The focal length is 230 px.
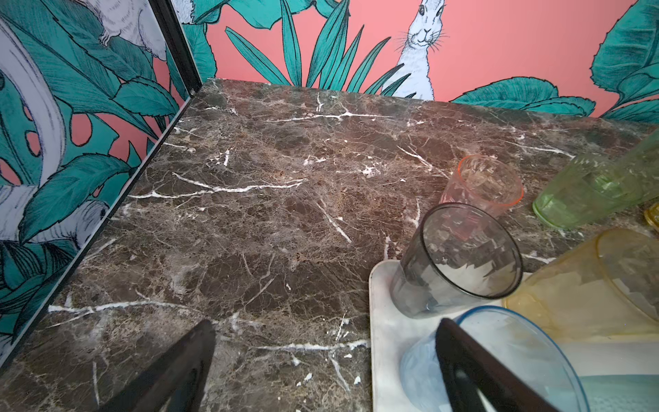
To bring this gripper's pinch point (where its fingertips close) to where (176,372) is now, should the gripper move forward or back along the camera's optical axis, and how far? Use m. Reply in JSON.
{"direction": "back", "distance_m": 0.022}

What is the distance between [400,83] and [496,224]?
450 millimetres

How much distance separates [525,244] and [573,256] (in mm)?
164

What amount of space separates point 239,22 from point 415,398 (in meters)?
0.656

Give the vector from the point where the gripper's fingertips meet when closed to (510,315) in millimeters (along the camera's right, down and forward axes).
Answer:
(138, 29, 75)

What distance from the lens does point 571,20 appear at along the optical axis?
1.461ft

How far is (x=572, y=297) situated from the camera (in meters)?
0.223

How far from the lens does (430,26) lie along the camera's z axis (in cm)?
47.2

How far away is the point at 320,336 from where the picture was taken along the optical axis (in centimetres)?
28.1

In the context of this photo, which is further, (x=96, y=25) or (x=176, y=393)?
(x=96, y=25)

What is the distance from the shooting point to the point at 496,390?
63 millimetres

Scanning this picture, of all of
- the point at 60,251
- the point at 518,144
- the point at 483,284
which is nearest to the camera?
the point at 483,284

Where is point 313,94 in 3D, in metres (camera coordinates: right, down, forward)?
(-0.021, -0.237, 0.562)

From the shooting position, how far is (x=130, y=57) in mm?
430

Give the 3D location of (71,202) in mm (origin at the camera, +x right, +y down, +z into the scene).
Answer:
(-382, 5, 353)

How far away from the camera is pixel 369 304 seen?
0.961ft

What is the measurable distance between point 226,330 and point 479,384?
283mm

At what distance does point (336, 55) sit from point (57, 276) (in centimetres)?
62.1

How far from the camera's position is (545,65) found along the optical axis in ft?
1.655

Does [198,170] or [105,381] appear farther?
[198,170]

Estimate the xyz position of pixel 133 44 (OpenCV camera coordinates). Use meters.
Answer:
(-0.354, -0.270, 0.434)

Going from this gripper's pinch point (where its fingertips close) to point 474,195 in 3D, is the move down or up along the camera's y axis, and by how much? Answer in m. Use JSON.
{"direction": "up", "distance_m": 0.055}

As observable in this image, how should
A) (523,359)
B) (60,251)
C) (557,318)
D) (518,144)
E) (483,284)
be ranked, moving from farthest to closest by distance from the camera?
(518,144)
(60,251)
(557,318)
(483,284)
(523,359)

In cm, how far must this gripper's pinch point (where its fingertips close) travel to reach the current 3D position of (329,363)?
21.3

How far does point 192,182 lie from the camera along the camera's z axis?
40.0 cm

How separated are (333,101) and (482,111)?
1.167 feet

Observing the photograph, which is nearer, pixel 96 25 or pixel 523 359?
pixel 523 359
